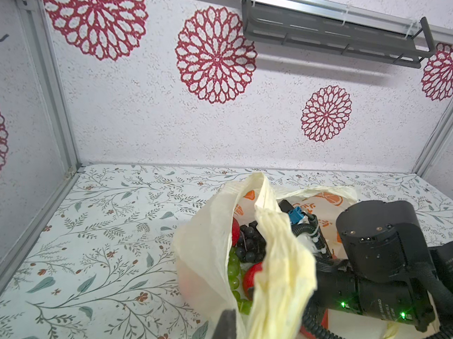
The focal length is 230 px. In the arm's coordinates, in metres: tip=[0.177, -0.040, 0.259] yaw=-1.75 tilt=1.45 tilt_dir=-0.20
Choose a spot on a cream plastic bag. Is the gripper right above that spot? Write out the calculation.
Cream plastic bag: at (270, 325)
Going straight down, the gripper lands at: (249, 318)
Error right in the picture ≈ 0.004 m
Error up in the picture ≈ -0.011 m
Picture right, in the arm's axes = (cos(yaw), sin(yaw)) = (cos(-1.75), sin(-1.75)) = (-0.178, -0.984)
Picture up, in the arm's axes = (-sin(yaw), cos(yaw)) = (0.984, -0.178)
Move = error right · picture right + error up · picture up = 0.004 · (-0.178, -0.984) + (-0.011) · (0.984, -0.178) = (-0.012, -0.002) m
Target = tip + move = (0.177, -0.040) + (-0.012, -0.002) = (0.165, -0.042) m
Length of the move = √((-0.012)² + (-0.002)²) = 0.012 m
Lined up (within 0.02 m)? 0.012 < 0.02, so yes
